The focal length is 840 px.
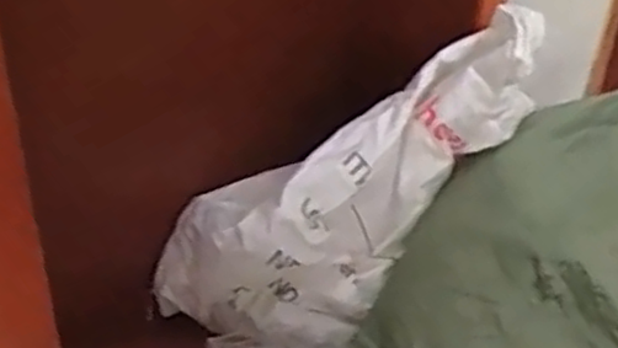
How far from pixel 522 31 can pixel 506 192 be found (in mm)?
275

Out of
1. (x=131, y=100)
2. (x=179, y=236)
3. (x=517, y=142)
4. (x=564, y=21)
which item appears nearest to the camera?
(x=131, y=100)

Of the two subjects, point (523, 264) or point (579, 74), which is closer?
point (523, 264)

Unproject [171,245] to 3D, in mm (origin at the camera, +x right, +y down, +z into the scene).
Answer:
(-198, 103, 1198)

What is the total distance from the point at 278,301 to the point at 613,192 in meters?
0.525

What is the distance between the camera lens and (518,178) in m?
1.306

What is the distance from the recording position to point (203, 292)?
1.215 meters

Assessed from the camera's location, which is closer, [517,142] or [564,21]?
[517,142]

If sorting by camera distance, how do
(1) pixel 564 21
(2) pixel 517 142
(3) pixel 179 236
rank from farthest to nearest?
1. (1) pixel 564 21
2. (2) pixel 517 142
3. (3) pixel 179 236

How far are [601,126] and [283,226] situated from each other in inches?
20.60

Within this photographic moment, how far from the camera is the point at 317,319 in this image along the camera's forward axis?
50.23 inches

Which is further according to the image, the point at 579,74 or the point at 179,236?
the point at 579,74

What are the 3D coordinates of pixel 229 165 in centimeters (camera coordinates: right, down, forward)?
(-12.5, -1.3, 131.2)

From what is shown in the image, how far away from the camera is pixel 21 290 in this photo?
3.299 ft

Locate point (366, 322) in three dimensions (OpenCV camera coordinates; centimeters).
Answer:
(8.6, 22.5, 126.3)

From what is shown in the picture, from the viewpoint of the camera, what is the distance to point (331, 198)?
1.190 metres

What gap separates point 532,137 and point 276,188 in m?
0.422

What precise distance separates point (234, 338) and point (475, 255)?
0.391 meters

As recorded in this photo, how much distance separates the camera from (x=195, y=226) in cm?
118.7

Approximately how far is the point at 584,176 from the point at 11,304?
84.0cm

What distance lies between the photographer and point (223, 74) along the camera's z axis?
111.4cm

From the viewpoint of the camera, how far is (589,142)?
1.294 metres

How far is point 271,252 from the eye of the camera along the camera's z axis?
1.194m
